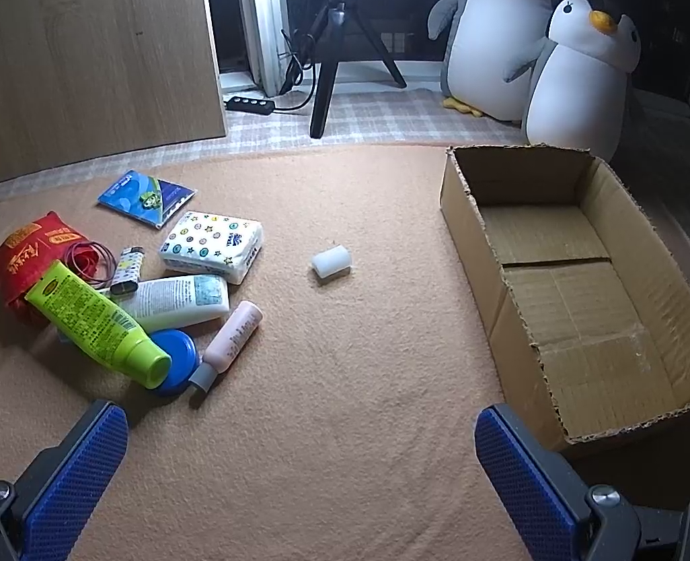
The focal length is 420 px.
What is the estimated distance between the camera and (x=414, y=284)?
330 mm

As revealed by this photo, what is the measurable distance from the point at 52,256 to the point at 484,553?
40.8cm

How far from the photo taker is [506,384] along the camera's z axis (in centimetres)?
26.1

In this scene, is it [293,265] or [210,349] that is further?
[293,265]

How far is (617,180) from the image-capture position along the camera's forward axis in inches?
12.75

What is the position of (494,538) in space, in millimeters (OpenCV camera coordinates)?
(96, 155, 207)

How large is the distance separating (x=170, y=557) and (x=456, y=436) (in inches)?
7.76

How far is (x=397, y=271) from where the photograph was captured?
33.8cm

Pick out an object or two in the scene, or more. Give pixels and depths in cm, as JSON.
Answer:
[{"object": "blue round lid", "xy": [177, 353], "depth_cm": 27.3}]

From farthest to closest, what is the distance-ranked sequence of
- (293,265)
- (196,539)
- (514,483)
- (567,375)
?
1. (293,265)
2. (567,375)
3. (196,539)
4. (514,483)

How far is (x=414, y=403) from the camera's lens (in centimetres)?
26.7

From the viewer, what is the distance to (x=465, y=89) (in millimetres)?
490

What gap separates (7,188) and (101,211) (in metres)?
0.232

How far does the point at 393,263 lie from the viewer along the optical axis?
343 millimetres

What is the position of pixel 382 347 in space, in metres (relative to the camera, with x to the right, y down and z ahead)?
(0.028, 0.047, 0.294)

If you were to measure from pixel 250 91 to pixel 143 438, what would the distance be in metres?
0.494

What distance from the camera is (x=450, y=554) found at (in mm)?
202

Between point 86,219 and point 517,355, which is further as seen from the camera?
point 86,219
